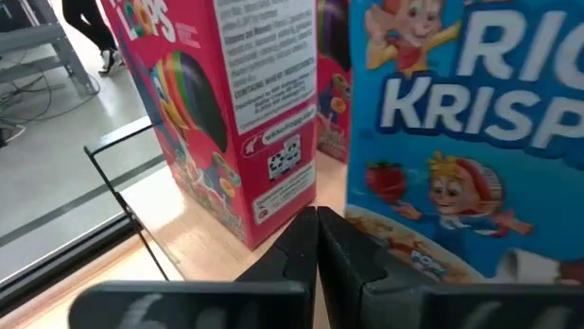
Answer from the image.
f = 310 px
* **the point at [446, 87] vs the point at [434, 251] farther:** The point at [434, 251].
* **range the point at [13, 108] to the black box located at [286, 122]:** Not in this picture.
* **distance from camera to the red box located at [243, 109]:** 9.0 cm.
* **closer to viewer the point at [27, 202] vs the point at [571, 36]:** The point at [571, 36].
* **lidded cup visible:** No.
